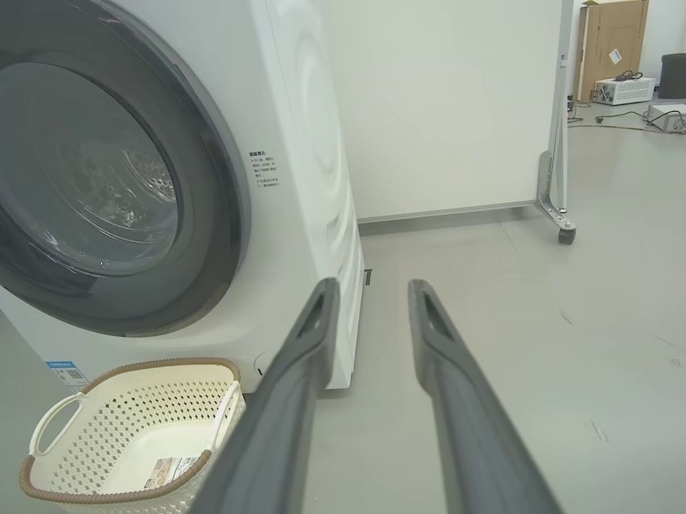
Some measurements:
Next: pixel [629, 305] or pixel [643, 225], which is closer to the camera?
pixel [629, 305]
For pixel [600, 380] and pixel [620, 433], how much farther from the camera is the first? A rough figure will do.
0.08 metres
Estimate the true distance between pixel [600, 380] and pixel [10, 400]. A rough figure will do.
1.21 metres
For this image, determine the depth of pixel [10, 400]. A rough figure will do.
0.78 metres
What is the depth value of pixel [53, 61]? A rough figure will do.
0.38 metres
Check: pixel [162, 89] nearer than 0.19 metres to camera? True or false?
false
